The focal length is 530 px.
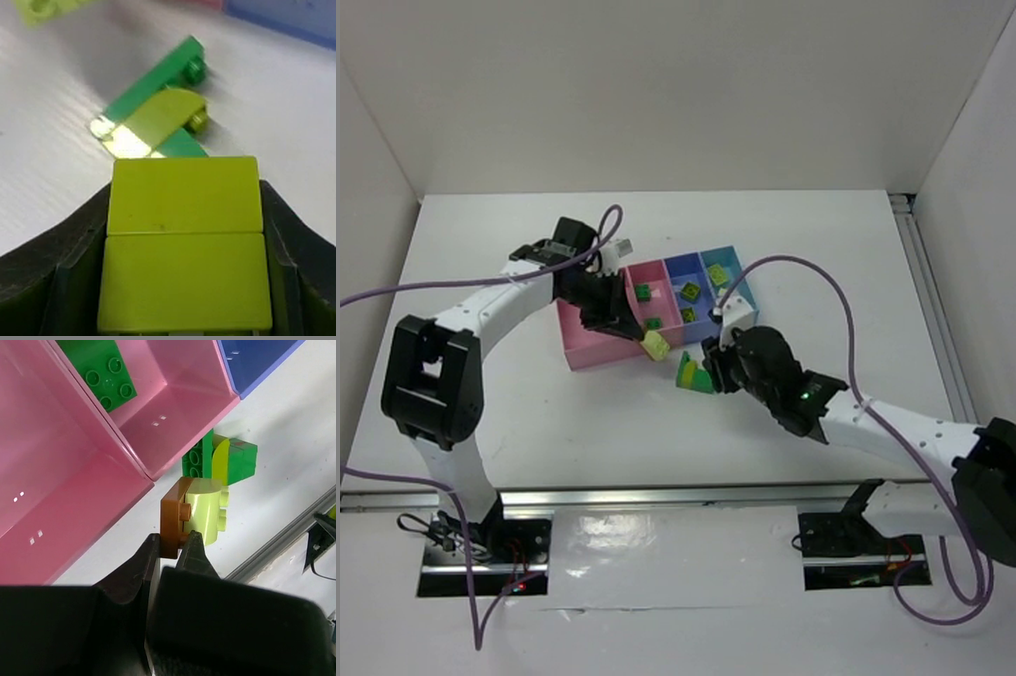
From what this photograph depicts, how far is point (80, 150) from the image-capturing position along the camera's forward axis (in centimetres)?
26.8

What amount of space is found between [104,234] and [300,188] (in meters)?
0.164

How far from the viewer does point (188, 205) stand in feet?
0.354

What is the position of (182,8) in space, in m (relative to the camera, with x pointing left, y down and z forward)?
(-0.008, -0.083, 0.272)

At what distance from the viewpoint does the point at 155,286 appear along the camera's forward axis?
0.099 meters

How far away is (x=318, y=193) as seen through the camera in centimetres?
25.5

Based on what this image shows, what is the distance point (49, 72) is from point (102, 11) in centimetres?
4.2

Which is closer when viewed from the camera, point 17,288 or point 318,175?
point 17,288

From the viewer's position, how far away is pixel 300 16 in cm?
24.3

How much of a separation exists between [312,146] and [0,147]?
0.510ft

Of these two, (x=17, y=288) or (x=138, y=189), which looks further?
(x=138, y=189)

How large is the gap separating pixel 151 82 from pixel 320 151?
90 mm

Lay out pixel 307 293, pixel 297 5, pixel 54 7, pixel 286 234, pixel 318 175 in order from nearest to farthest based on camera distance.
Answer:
pixel 307 293 → pixel 286 234 → pixel 54 7 → pixel 297 5 → pixel 318 175

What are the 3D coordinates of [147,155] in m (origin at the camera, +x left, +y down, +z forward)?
(0.009, -0.006, 0.233)

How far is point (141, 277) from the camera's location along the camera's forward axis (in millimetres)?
100

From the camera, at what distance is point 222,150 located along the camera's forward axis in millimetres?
262

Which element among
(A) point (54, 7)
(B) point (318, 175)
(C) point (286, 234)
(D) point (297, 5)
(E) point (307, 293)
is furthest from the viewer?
(B) point (318, 175)

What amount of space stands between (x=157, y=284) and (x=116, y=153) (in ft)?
0.458

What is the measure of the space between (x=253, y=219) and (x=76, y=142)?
0.581 feet

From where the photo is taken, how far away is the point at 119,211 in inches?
4.29

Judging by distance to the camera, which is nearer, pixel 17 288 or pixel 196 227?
pixel 17 288

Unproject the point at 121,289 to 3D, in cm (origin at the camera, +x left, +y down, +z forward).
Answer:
(0.8, 2.2, 10.0)

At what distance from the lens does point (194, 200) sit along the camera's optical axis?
108mm
